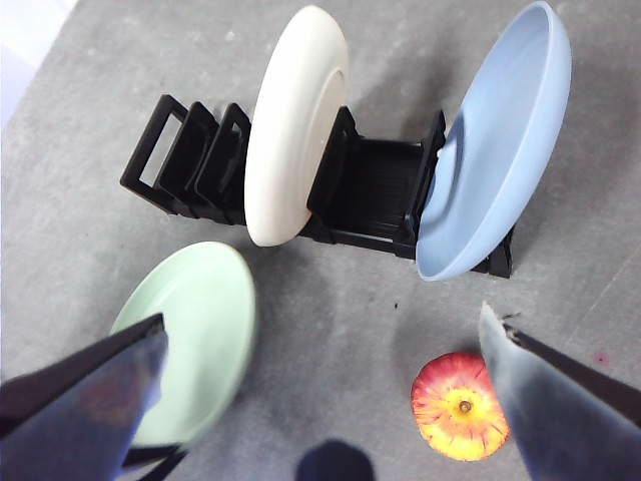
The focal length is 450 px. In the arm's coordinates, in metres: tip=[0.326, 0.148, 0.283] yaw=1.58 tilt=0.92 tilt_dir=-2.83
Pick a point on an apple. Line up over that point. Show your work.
Apple: pixel (460, 406)
Spot straight below the gripper: (434, 413)
Error right in the image: about 0.017 m
Error up in the image: about 0.004 m
Image right, in the arm's axes = (cos(yaw), sin(yaw)) = (cos(1.58), sin(1.58)) = (-0.009, 1.000)
Image up, in the arm's axes = (-sin(yaw), cos(yaw)) = (-1.000, -0.009)
Move = error right * image right + error up * image up = 0.017 * (-0.009, 1.000) + 0.004 * (-1.000, -0.009) = (-0.004, 0.017) m
Goal = tip + move = (0.326, 0.148) + (-0.004, 0.017) = (0.322, 0.165) m
Length of the move = sqrt((-0.004)^2 + 0.017^2) = 0.017 m
Lined up before moving (within 0.02 m)? 0.017 < 0.02, so yes
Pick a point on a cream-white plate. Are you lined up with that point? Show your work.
Cream-white plate: pixel (295, 124)
Spot straight below the gripper: (434, 413)
Error right in the image: about -0.057 m
Error up in the image: about 0.172 m
Image right, in the arm's axes = (cos(yaw), sin(yaw)) = (cos(1.58), sin(1.58)) = (-0.009, 1.000)
Image up, in the arm's axes = (-sin(yaw), cos(yaw)) = (-1.000, -0.009)
Move = error right * image right + error up * image up = -0.057 * (-0.009, 1.000) + 0.172 * (-1.000, -0.009) = (-0.171, -0.059) m
Goal = tip + move = (0.326, 0.148) + (-0.171, -0.059) = (0.155, 0.089) m
Length of the move = sqrt((-0.171)^2 + (-0.059)^2) = 0.181 m
Lined up (within 0.02 m)? 0.181 >= 0.02, so no
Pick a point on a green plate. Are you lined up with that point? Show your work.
Green plate: pixel (195, 332)
Spot straight below the gripper: (434, 413)
Error right in the image: about -0.232 m
Error up in the image: about 0.090 m
Image right, in the arm's axes = (cos(yaw), sin(yaw)) = (cos(1.58), sin(1.58)) = (-0.009, 1.000)
Image up, in the arm's axes = (-sin(yaw), cos(yaw)) = (-1.000, -0.009)
Move = error right * image right + error up * image up = -0.232 * (-0.009, 1.000) + 0.090 * (-1.000, -0.009) = (-0.088, -0.233) m
Goal = tip + move = (0.326, 0.148) + (-0.088, -0.233) = (0.238, -0.085) m
Length of the move = sqrt((-0.088)^2 + (-0.233)^2) = 0.249 m
Lined up (within 0.02 m)? 0.249 >= 0.02, so no
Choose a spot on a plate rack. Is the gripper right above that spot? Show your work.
Plate rack: pixel (371, 184)
Spot straight below the gripper: (434, 413)
Error right in the image: about -0.046 m
Error up in the image: about 0.222 m
Image right, in the arm's axes = (cos(yaw), sin(yaw)) = (cos(1.58), sin(1.58)) = (-0.009, 1.000)
Image up, in the arm's axes = (-sin(yaw), cos(yaw)) = (-1.000, -0.009)
Move = error right * image right + error up * image up = -0.046 * (-0.009, 1.000) + 0.222 * (-1.000, -0.009) = (-0.222, -0.048) m
Goal = tip + move = (0.326, 0.148) + (-0.222, -0.048) = (0.104, 0.100) m
Length of the move = sqrt((-0.222)^2 + (-0.048)^2) = 0.227 m
Lined up (within 0.02 m)? 0.227 >= 0.02, so no
